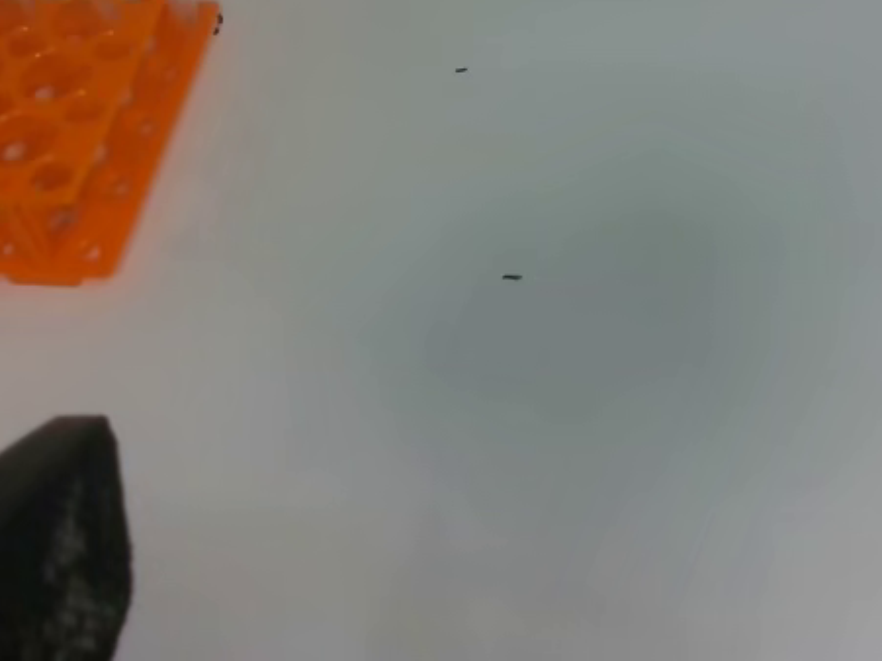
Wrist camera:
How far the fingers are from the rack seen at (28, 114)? 398 millimetres
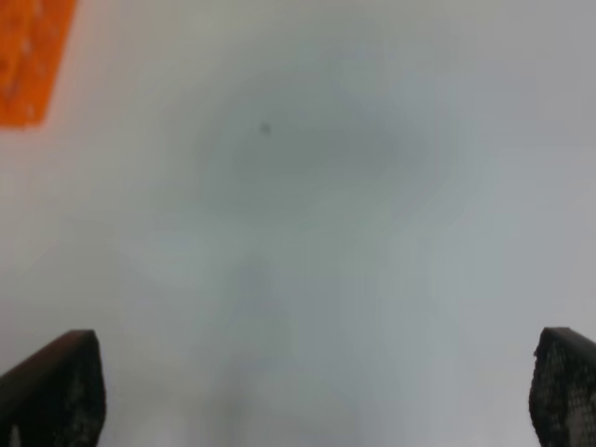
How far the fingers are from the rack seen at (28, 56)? 356 millimetres
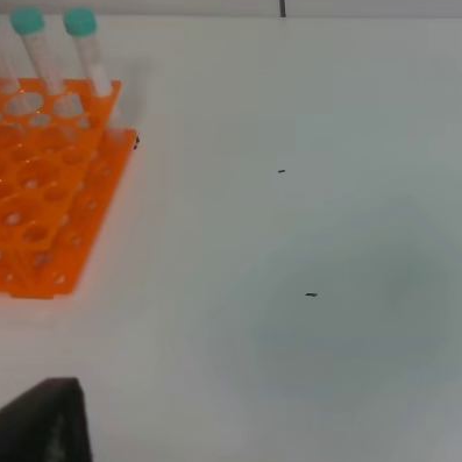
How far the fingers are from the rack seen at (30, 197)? 396 millimetres
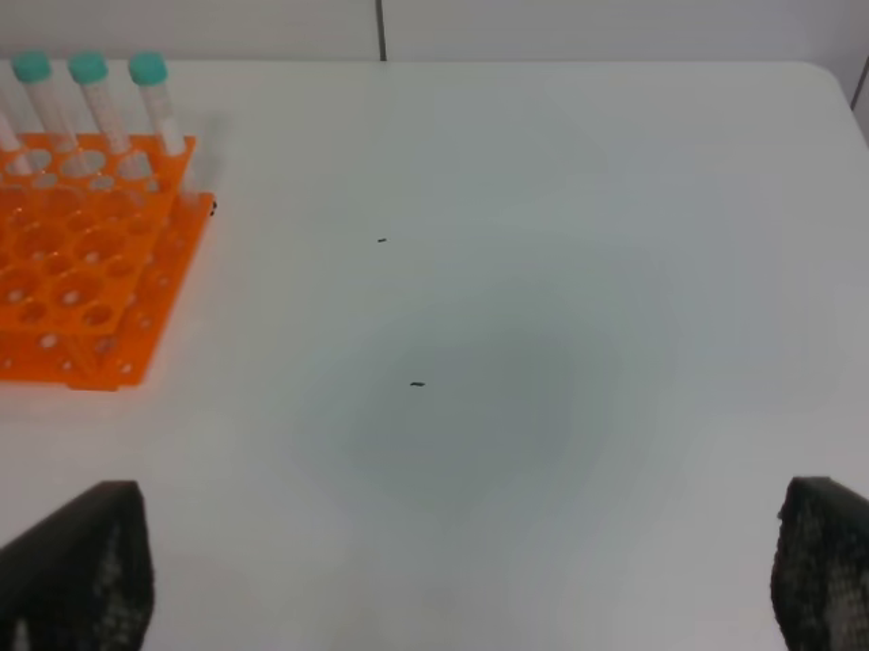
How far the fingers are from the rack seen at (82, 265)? 403 millimetres
